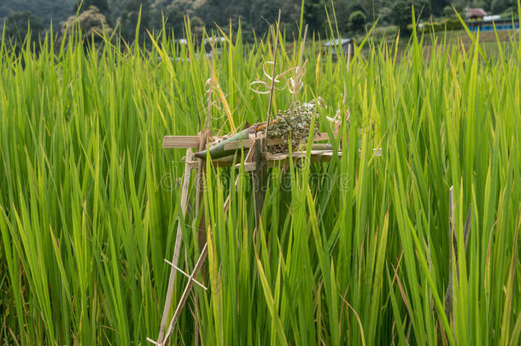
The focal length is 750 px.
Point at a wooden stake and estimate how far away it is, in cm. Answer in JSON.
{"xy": [176, 244], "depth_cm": 247.4}
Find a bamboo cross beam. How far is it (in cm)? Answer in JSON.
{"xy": [180, 142], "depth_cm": 257.2}
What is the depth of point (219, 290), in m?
2.44
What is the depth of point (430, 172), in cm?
268.1
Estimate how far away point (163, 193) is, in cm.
295.9
